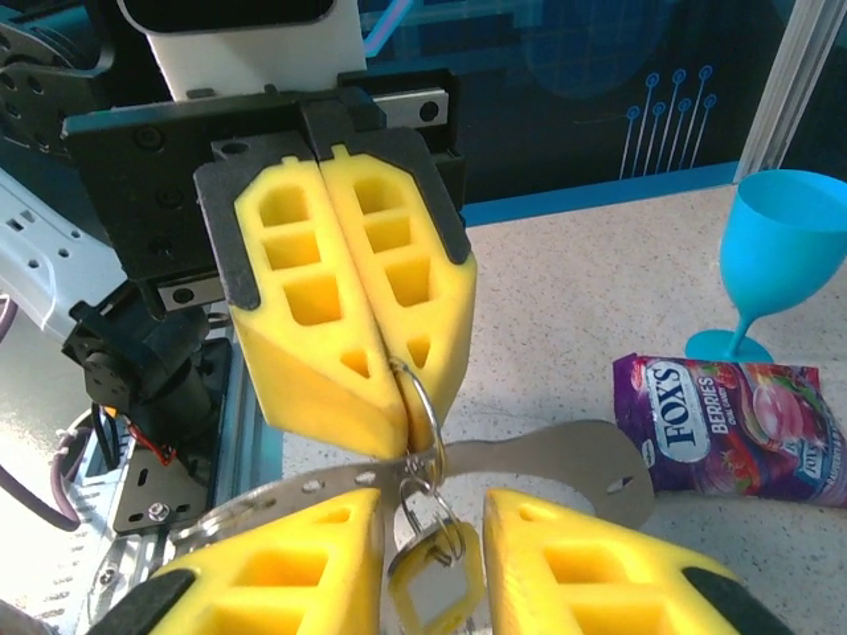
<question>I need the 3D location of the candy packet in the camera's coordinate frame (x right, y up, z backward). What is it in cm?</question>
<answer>(21.7, -7.7, -38.3)</answer>
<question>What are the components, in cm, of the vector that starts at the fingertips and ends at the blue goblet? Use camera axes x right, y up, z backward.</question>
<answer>(24.1, 8.5, -25.3)</answer>
